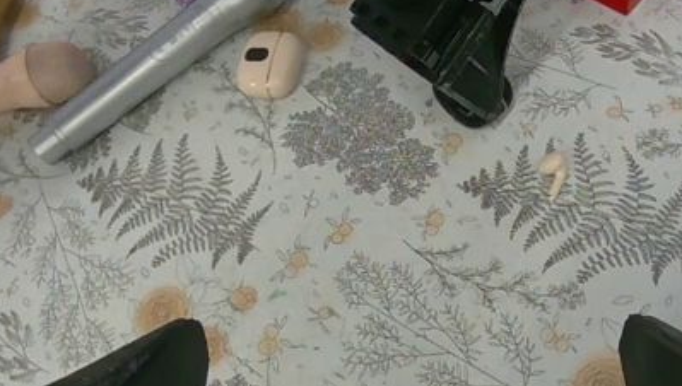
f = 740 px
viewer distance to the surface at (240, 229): 519 mm
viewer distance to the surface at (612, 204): 454 mm
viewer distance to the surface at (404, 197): 496 mm
